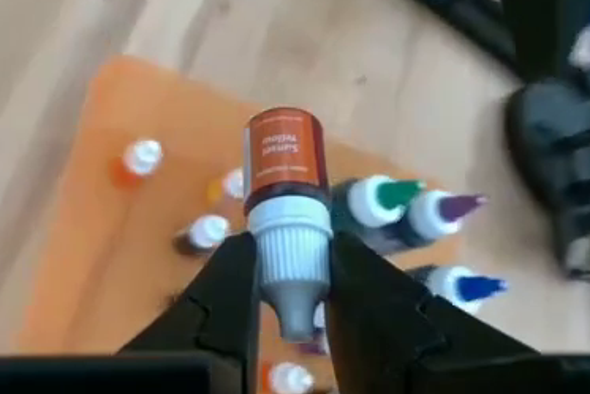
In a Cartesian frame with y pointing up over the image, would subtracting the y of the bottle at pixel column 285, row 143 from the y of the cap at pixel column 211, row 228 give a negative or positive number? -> negative
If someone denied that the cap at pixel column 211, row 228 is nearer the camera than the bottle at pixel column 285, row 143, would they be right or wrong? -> right
